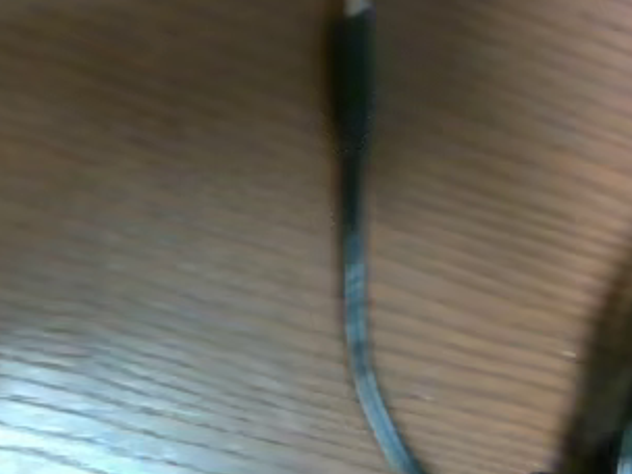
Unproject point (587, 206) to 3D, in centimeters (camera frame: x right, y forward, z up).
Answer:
(5.9, 16.5, 0.6)

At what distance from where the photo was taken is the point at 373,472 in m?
0.16

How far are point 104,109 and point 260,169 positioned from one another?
34mm

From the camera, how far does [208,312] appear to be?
0.465 feet

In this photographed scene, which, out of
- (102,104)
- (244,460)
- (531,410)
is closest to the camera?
(102,104)

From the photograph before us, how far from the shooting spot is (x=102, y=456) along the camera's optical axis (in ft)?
0.46

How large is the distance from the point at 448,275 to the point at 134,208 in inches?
2.79

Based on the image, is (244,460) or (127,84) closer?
(127,84)

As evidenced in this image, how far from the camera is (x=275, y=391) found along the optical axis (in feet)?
0.49

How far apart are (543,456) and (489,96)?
0.287 feet

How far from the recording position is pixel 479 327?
0.533 ft

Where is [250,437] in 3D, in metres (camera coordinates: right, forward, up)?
(-0.015, 0.150, -0.045)

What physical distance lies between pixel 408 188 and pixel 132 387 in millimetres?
73

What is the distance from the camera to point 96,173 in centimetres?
12.9

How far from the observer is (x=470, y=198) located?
0.16 meters

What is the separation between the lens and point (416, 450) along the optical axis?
16.3 cm

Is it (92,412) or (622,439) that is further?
(622,439)

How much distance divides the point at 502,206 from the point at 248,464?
0.08 m

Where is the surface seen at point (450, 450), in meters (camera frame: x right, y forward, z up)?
(0.031, 0.166, -0.051)

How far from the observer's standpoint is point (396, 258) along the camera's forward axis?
0.502ft

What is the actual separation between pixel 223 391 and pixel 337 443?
1.19 inches

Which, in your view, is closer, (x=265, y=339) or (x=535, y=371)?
(x=265, y=339)

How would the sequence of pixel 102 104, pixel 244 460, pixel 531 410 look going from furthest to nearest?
pixel 531 410
pixel 244 460
pixel 102 104
